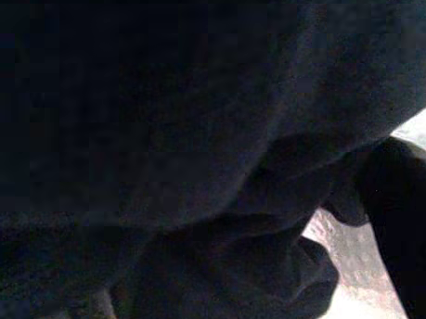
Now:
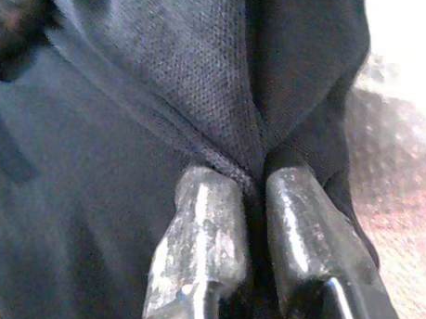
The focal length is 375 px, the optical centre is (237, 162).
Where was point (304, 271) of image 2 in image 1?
moved
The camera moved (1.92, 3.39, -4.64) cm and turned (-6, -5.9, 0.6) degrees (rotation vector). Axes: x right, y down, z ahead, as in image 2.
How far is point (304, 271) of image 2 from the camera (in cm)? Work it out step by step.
Same point in image 1: it moved, so can't triangulate
Estimated depth ≈ 5.9 cm
